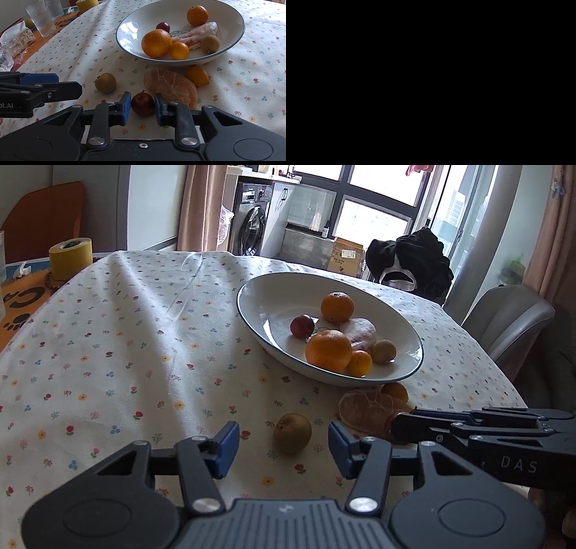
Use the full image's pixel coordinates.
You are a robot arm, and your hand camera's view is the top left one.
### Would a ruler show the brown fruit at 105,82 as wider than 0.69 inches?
Yes

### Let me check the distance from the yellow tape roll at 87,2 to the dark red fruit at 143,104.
About 19.3 inches.

